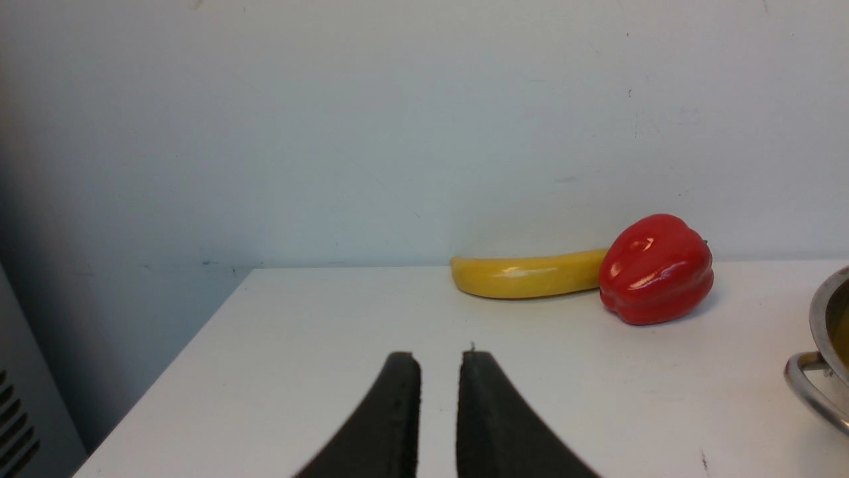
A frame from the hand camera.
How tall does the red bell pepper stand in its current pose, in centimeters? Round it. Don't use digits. Seven centimetres
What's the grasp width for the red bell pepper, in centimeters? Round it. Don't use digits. Nine centimetres
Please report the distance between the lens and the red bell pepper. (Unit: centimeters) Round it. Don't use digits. Forty-five centimetres
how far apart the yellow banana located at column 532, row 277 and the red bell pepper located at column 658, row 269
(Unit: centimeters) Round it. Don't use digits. Ten centimetres
